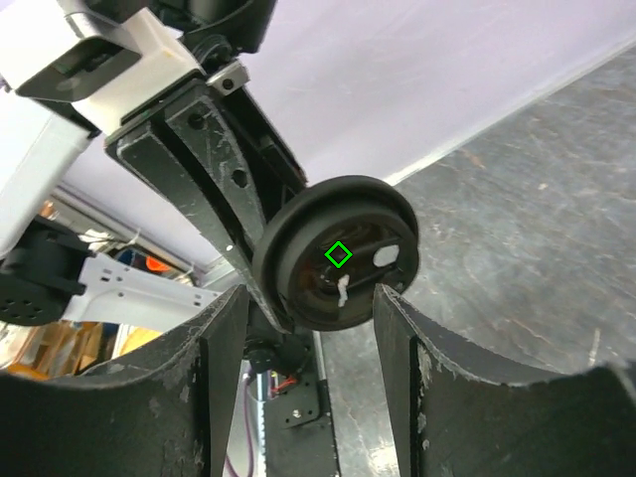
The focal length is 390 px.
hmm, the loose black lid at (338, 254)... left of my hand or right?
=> Right
